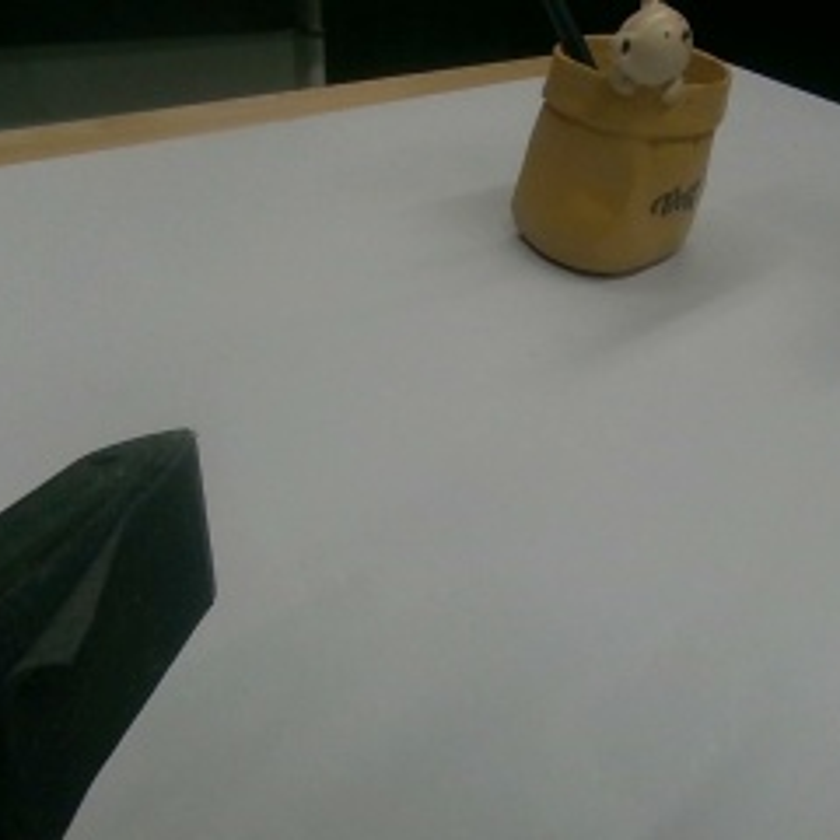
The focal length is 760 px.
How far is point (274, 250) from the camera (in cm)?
31.2
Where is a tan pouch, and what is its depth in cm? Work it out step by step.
Location: (610, 187)
Edges: (535, 130), (703, 178)
Apparent size = sqrt((703 - 535)^2 + (178 - 130)^2) = 175 px
True size: about 7.2 cm
Distance from the camera = focal length * true size / apparent size = 760 * 7.2 / 175 = 31.3 cm
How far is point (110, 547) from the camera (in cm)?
6.7
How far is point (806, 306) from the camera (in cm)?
32.7
